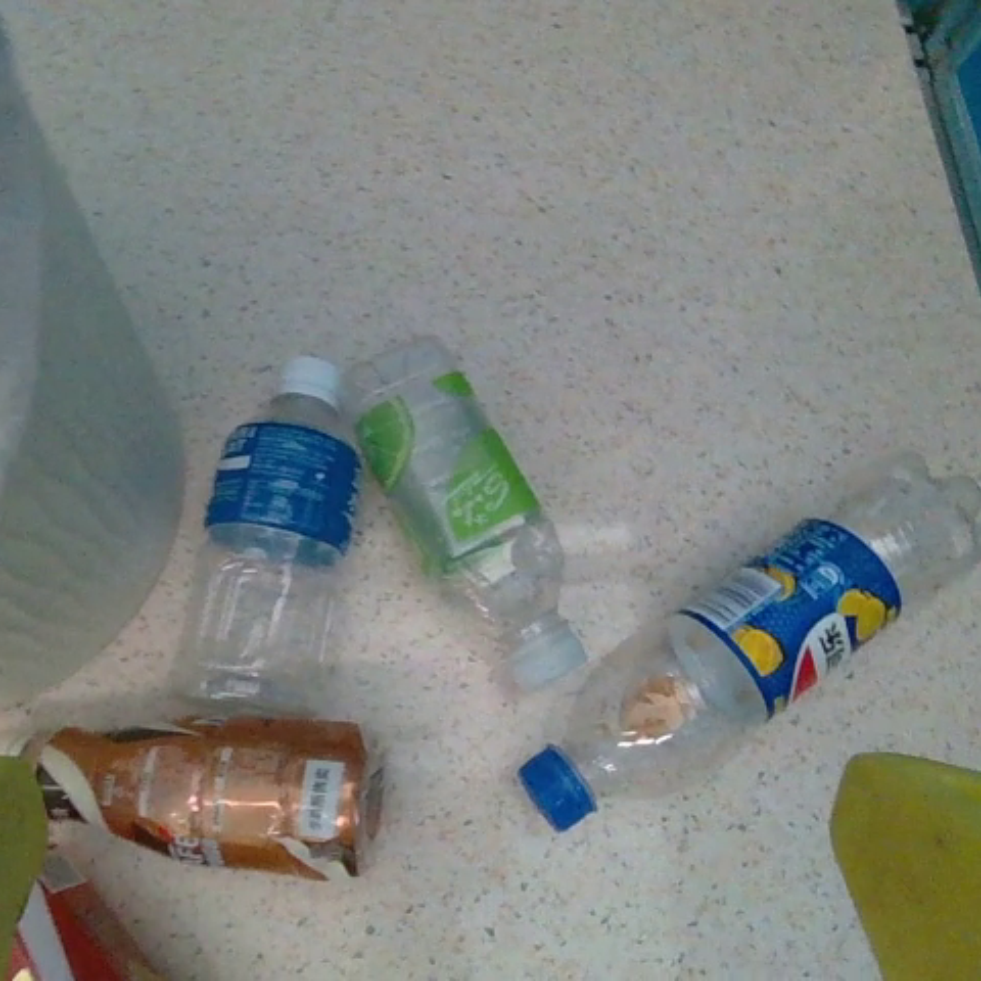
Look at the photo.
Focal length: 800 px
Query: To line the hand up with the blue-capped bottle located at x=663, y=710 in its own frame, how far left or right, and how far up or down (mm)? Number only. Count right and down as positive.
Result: [91, 139]
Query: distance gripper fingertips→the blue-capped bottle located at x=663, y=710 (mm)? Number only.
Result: 241
